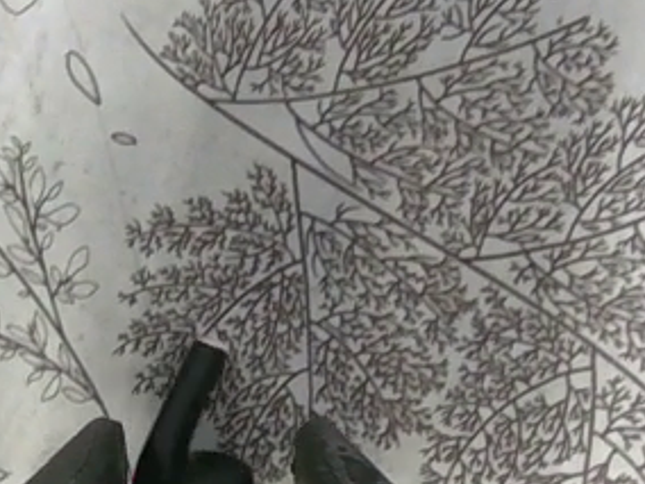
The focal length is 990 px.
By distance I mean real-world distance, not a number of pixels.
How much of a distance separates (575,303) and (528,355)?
10 millimetres

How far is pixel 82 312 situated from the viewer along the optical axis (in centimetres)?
15.3

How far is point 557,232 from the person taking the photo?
147 mm

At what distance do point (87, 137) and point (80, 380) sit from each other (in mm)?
39

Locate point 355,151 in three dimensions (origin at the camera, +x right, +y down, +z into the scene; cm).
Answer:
(0.4, -1.3, 14.8)

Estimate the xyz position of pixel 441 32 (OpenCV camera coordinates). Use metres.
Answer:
(0.016, -0.030, 0.146)

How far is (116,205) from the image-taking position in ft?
0.497

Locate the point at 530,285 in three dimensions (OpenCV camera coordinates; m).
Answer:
(0.030, 0.007, 0.148)

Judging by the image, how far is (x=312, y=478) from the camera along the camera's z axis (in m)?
0.117

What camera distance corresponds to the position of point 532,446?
149 millimetres

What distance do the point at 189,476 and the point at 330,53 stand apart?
0.068 metres

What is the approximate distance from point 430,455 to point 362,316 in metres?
0.024

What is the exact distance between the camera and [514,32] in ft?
0.476

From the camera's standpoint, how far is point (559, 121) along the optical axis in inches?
5.73

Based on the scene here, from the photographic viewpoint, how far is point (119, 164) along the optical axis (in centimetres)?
15.1

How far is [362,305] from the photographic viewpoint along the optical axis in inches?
5.89

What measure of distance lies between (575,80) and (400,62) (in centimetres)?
2.5
